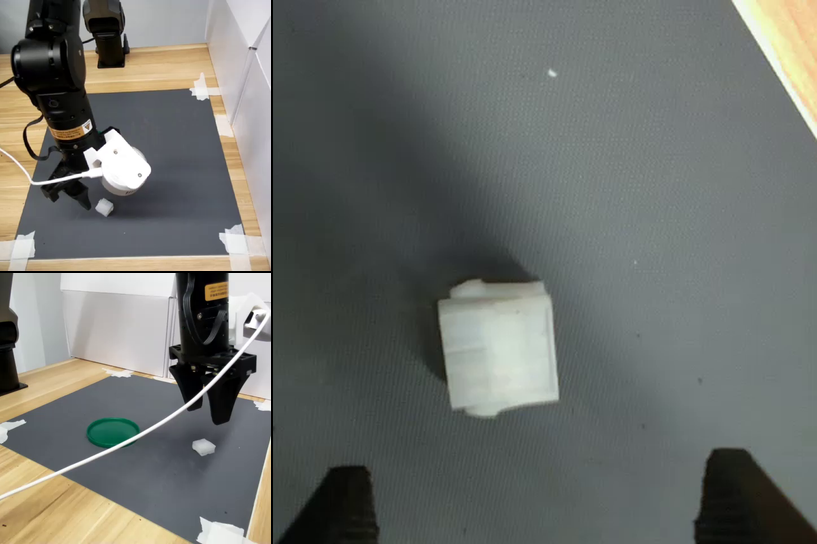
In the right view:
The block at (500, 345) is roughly 1in across.
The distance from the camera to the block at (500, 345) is 6in.
